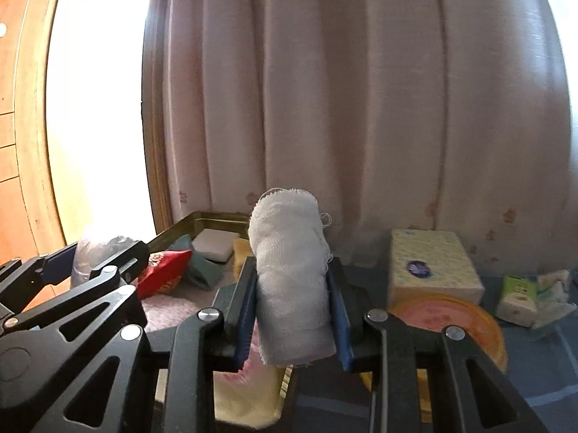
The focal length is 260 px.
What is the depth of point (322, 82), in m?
0.264
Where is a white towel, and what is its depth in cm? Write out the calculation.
Pixel: (288, 243)
Opposite edges: (258, 279), (325, 272)
Apparent size = √((325 − 258)² + (279 − 272)²) = 67 px
Actual size ≈ 2.7 cm
Distance from the camera = focal length × actual size / apparent size = 260 × 2.7 / 67 = 10.5 cm
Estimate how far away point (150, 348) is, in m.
0.061
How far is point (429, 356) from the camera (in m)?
0.060
